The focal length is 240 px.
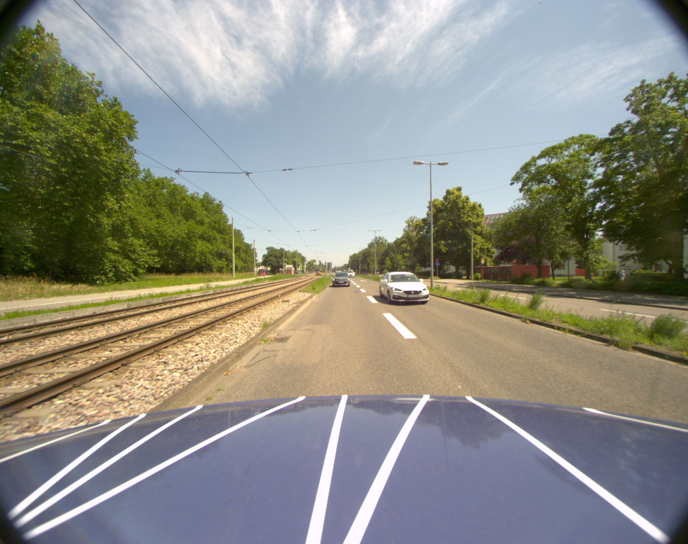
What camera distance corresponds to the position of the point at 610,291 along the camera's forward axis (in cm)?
1609

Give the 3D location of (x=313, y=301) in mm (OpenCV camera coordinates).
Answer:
(-1783, 1499, 13315)

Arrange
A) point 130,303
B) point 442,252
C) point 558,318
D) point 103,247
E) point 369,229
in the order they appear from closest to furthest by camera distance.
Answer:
point 558,318 < point 130,303 < point 103,247 < point 369,229 < point 442,252

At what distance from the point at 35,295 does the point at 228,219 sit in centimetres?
7147

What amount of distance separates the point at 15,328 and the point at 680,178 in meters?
27.7

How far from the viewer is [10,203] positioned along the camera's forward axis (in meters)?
14.9

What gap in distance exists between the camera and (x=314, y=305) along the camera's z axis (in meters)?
11.9

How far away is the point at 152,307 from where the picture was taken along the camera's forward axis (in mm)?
11130

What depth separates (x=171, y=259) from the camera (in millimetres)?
45541

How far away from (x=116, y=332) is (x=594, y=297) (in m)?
20.6

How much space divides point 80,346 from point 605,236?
86.4ft

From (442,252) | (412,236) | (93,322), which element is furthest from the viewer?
(412,236)

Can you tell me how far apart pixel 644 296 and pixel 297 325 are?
18.3 m

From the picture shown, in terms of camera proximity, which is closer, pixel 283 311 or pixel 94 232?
pixel 283 311

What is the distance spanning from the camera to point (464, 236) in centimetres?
4382

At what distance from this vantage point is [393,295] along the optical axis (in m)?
11.8

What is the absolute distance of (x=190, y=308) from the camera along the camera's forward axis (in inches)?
401

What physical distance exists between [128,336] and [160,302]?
6655 millimetres

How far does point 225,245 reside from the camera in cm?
6316

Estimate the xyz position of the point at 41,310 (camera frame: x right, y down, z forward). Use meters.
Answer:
(-10.90, 1.29, 8.68)

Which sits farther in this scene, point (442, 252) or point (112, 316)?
point (442, 252)

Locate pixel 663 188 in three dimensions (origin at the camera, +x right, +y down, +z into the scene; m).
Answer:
(17.10, -4.63, 12.99)

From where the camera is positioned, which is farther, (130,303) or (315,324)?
(130,303)
